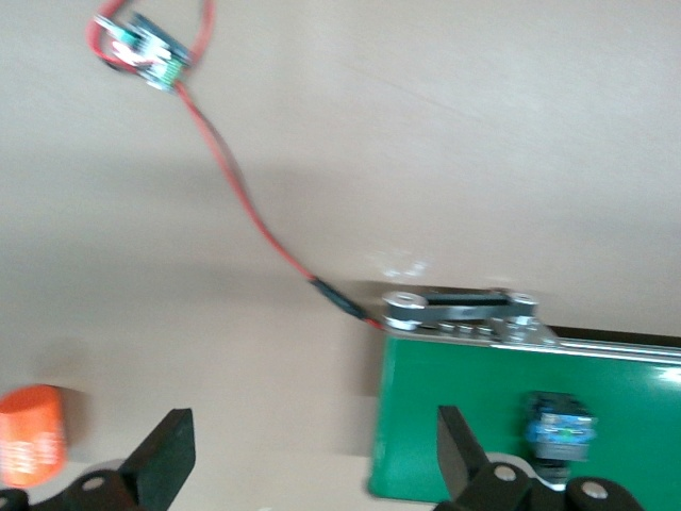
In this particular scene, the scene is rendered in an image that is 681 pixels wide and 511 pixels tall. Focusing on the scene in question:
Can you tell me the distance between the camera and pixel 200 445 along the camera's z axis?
0.42 metres

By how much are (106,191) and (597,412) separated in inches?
17.21

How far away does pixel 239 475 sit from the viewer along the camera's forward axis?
1.417 ft

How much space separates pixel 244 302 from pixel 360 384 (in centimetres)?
13.5

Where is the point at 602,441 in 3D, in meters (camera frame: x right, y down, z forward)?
(0.205, 0.143, 0.324)

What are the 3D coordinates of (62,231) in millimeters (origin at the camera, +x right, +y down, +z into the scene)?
(-248, -25, 360)

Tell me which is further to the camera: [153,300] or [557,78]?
[153,300]

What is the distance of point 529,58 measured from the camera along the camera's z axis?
1.021 ft

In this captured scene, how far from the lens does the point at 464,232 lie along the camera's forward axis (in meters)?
0.35

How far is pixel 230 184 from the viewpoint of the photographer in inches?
13.56

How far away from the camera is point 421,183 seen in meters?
0.34

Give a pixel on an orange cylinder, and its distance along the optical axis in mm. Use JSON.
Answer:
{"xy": [34, 434], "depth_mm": 376}

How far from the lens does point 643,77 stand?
1.026 ft

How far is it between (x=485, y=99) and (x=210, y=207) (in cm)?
24.0

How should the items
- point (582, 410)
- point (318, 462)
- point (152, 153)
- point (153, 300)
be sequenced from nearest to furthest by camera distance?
point (582, 410) → point (152, 153) → point (153, 300) → point (318, 462)

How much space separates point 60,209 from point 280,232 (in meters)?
0.19

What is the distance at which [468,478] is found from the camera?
4.44 inches
